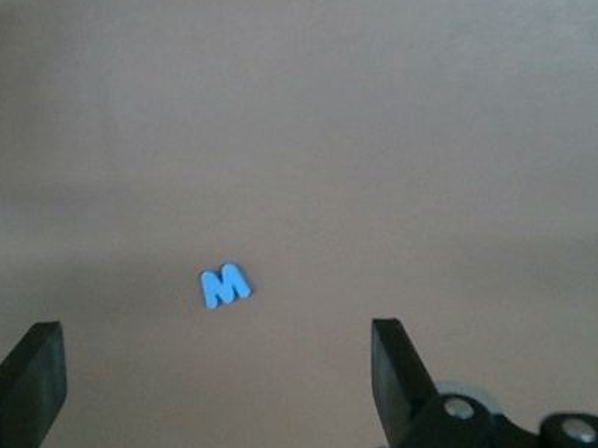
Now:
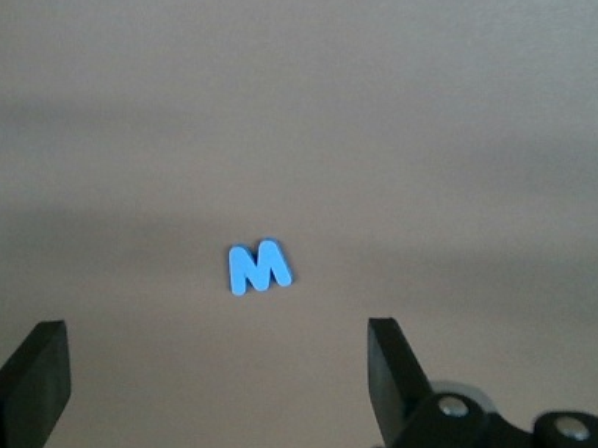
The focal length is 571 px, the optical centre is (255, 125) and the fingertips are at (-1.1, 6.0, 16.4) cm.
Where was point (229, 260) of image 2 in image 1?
[202, 282]
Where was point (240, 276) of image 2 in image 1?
[211, 294]
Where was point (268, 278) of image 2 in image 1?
[232, 292]
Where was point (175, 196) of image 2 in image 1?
[157, 239]
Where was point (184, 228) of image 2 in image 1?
[166, 262]
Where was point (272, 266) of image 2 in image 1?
[234, 283]
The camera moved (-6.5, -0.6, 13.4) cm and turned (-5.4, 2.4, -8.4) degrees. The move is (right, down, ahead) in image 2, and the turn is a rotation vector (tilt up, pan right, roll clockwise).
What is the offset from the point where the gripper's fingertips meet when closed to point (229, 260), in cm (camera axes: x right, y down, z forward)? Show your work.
Match in image 1: (202, 282)
Lens distortion: small
Corrected for the turn = (202, 282) rotated by (5.4, -2.4, 8.4) degrees = (161, 215)
Disparity in x = 161 - 229 = -68 px
Pixels from centre = 161 - 255 = -94 px
Depth = (focal length * move right - pixels from centre * move ahead) / disparity = (571 * (-6.5) - (-94) * 13.4) / (-68) = (-3711.5 - (-1259.6)) / (-68) = -2451.9 / (-68) = 36.1 cm
Right of the camera = (x - centre x) * depth / focal length = (229 - 255) * 36.1 / 571 = -1.6 cm
Down from the camera = (y - centre y) * depth / focal length = (260 - 125) * 36.1 / 571 = 8.5 cm
Offset = (right, down, depth) - fingertips = (-1.6, 8.5, 36.1) - (-1.1, 6.0, 16.4) = (-0.5, 2.5, 19.7) cm
Between the fingers? no
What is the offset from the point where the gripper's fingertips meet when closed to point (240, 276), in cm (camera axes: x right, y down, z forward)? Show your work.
Match in image 1: (211, 294)
Lens distortion: small
Corrected for the turn = (211, 294) rotated by (5.4, -2.4, 8.4) degrees = (168, 228)
Disparity in x = 168 - 240 = -72 px
Pixels from centre = 168 - 255 = -87 px
Depth = (focal length * move right - pixels from centre * move ahead) / disparity = (571 * (-6.5) - (-87) * 13.4) / (-72) = (-3711.5 - (-1165.8)) / (-72) = -2545.7 / (-72) = 35.4 cm
Right of the camera = (x - centre x) * depth / focal length = (240 - 255) * 35.4 / 571 = -0.9 cm
Down from the camera = (y - centre y) * depth / focal length = (276 - 125) * 35.4 / 571 = 9.4 cm
Offset = (right, down, depth) - fingertips = (-0.9, 9.4, 35.4) - (-1.1, 6.0, 16.4) = (0.2, 3.4, 19.0) cm
Between the fingers? no
